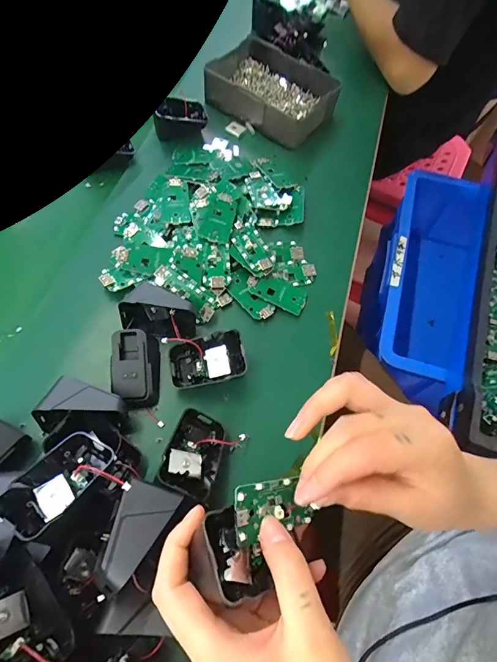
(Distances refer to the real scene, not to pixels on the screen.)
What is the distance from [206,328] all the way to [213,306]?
23mm

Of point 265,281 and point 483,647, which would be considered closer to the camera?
point 483,647

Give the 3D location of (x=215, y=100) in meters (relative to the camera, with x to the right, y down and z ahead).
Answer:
(-0.046, -0.321, 0.531)

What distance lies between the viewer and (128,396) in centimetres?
32.8

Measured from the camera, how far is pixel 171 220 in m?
0.415

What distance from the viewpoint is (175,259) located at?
389 mm

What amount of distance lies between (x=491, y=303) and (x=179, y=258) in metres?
0.421

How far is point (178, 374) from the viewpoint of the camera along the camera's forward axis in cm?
34.9

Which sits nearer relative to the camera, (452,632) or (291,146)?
(452,632)

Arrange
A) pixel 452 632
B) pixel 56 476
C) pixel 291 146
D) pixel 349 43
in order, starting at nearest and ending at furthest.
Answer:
pixel 56 476 → pixel 452 632 → pixel 291 146 → pixel 349 43

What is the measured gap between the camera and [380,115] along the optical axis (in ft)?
1.840

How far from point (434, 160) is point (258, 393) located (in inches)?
32.71

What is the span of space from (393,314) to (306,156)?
0.808 feet

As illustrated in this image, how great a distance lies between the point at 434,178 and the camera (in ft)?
2.300

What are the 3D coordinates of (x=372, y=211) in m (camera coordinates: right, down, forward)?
(0.292, -0.281, 0.899)

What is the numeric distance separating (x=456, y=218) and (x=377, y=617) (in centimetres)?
65.4

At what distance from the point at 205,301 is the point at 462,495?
260 millimetres

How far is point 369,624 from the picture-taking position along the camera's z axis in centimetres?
34.8

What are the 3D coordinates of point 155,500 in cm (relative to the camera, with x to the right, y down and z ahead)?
(-6.4, 11.7, 26.2)

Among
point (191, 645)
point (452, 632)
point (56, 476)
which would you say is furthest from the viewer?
point (452, 632)

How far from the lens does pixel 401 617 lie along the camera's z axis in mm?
342

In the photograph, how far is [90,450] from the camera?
28.0 cm
